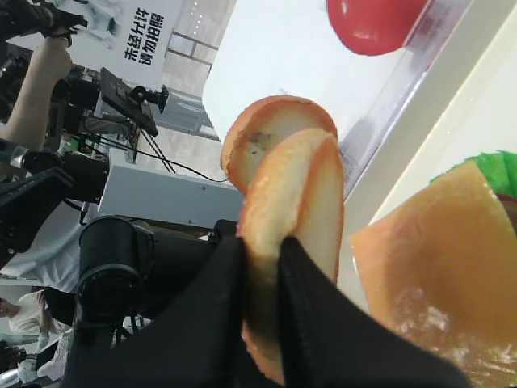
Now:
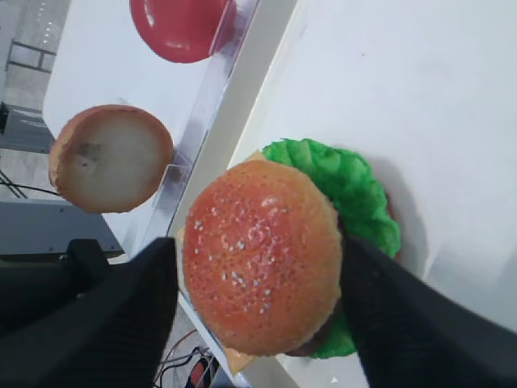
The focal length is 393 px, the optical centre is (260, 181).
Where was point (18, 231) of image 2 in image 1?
[165, 202]
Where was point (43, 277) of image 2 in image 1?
[192, 250]
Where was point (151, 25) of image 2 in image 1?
[344, 12]
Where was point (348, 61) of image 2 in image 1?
out of view
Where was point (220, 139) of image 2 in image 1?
[399, 141]
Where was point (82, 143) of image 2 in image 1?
[256, 131]
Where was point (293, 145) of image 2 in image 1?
[511, 159]
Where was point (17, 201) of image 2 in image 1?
[168, 175]
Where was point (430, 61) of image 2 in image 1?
out of view
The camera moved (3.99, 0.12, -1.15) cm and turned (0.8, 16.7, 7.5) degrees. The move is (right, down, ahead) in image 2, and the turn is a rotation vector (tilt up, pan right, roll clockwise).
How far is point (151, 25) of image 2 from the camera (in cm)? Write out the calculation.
Same point in image 1: (344, 12)
Lens distortion: small
Without the rotation = (344, 12) rotated by (-0.8, -16.7, -7.5) degrees = (206, 18)
Disparity in x = 206 - 151 = 55 px
Pixels from centre = 206 - 260 = -54 px
Depth = (focal length * move right - pixels from centre * move ahead) / disparity = (393 * 3.99 - (-54) * (-1.15)) / 55 = (1568.07 - 62.1) / 55 = 1505.97 / 55 = 27.4 cm
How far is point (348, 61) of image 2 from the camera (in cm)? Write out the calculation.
Same point in image 1: out of view, so can't triangulate
Depth by eye ≈ 23.9 cm
